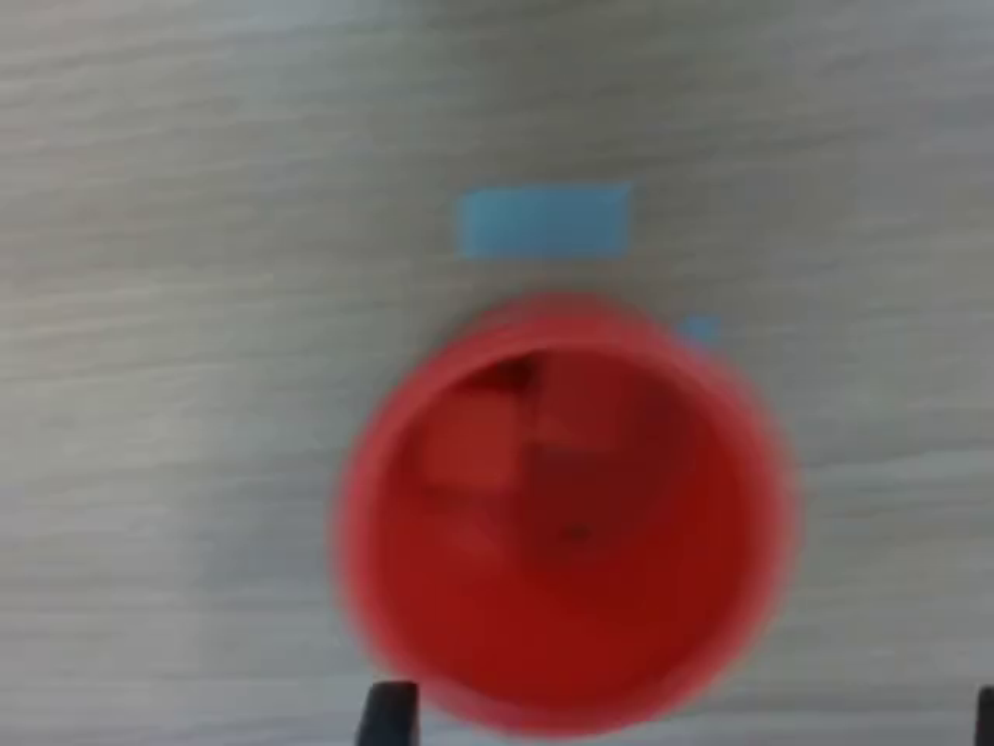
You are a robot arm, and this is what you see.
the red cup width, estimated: 9.4 cm
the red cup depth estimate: 27.4 cm
